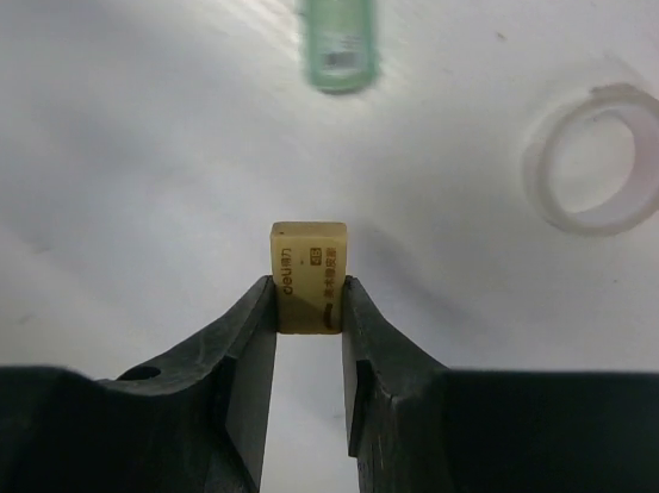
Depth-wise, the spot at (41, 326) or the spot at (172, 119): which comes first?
the spot at (172, 119)

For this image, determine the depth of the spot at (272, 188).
20.0 cm

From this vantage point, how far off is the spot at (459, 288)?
20.1 cm

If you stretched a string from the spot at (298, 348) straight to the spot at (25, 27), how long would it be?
18.4 cm

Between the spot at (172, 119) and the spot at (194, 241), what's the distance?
5.4 cm

